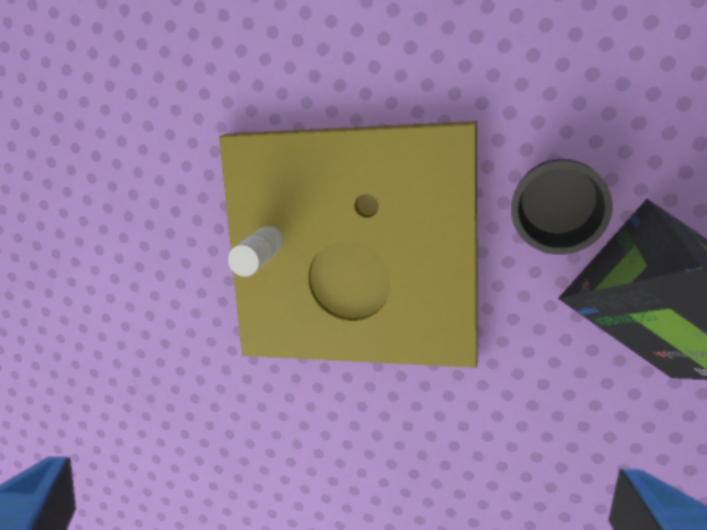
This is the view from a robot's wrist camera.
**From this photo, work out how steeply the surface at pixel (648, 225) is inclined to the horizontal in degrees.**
90

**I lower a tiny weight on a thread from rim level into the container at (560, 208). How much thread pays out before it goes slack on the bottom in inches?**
0.6

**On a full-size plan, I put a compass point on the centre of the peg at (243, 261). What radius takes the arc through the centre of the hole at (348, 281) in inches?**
1.4

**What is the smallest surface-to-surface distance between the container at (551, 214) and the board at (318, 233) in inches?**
0.5

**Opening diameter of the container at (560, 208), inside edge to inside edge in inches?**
1.1

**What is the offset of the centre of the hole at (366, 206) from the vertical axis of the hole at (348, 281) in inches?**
1.2

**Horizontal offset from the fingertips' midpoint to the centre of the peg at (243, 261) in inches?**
2.4

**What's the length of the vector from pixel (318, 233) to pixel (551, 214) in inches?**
3.3

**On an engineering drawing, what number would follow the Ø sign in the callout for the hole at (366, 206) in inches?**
0.4

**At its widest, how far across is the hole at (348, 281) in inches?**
1.3

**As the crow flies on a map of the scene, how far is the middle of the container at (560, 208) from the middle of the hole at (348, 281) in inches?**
3.2

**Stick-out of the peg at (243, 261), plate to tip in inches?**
1.1

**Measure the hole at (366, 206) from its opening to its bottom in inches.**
0.2

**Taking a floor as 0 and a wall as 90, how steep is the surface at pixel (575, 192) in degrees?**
0

